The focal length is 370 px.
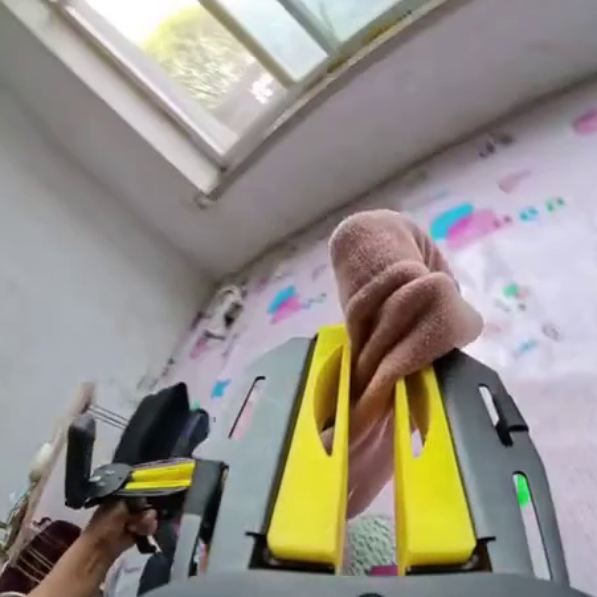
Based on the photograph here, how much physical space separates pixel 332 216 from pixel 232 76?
127.1 cm

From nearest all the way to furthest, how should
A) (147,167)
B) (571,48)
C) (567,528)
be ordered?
(567,528), (571,48), (147,167)

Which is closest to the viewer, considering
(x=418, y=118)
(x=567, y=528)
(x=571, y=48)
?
(x=567, y=528)

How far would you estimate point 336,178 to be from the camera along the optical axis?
2.350 m

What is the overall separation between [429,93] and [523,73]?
496mm

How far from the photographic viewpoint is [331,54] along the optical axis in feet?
6.634

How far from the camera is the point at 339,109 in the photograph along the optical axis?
1.983 meters

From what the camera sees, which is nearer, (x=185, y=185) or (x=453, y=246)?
(x=453, y=246)

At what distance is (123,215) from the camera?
10.836 feet

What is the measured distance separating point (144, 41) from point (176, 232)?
1646 mm

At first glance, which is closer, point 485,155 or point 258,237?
point 485,155

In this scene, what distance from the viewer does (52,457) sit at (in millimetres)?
1577

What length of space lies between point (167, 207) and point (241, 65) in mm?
1343

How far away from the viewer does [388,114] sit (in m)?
1.895

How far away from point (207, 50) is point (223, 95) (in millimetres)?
365

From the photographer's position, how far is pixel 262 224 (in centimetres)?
291.5

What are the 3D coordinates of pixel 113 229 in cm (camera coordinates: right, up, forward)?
(-167.9, 62.2, 321.0)

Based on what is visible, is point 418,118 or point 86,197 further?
point 86,197

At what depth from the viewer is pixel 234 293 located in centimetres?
273.6

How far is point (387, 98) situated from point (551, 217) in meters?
1.238

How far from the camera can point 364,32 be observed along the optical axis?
1847 mm

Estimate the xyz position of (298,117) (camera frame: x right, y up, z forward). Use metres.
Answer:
(-0.033, 1.071, 2.110)

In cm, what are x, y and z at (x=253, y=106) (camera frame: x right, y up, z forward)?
(-37.2, 139.5, 259.0)
